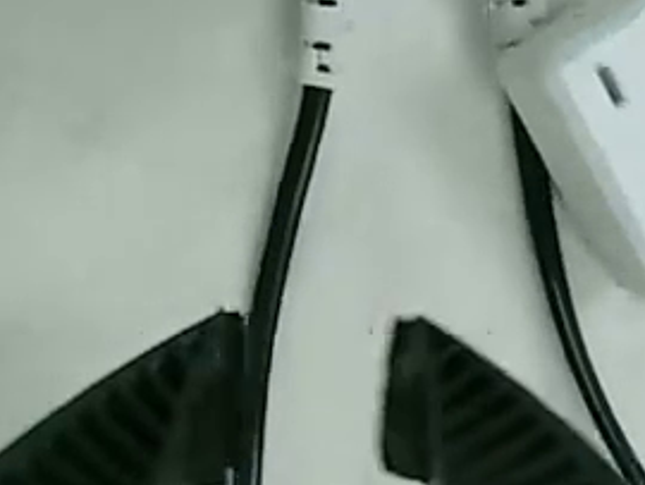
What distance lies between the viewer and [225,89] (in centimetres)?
19.3

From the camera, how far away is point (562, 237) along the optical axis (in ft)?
0.644

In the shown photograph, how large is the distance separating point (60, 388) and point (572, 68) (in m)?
0.105

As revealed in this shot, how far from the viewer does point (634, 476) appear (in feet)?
0.645

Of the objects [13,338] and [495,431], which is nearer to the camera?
[495,431]

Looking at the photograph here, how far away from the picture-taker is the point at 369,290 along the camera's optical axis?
0.196m

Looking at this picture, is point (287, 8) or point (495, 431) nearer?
point (495, 431)

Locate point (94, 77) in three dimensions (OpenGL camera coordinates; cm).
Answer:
(-4.1, 2.9, -19.2)

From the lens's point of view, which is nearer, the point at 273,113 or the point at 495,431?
the point at 495,431

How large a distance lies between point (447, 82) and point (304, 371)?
5.9 centimetres

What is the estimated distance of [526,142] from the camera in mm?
193

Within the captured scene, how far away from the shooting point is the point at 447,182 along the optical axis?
0.640 ft

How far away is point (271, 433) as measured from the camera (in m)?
0.196

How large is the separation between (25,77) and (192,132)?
3.1cm

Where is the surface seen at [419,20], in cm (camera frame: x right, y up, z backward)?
(1.7, 4.0, -19.3)

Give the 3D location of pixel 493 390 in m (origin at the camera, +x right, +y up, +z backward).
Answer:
(0.018, -0.016, -0.117)

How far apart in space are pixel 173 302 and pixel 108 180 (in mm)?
25

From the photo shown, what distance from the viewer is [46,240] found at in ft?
0.632

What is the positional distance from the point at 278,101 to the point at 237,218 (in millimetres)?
22

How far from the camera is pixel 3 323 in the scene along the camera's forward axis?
0.193 meters

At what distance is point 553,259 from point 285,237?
0.158 ft
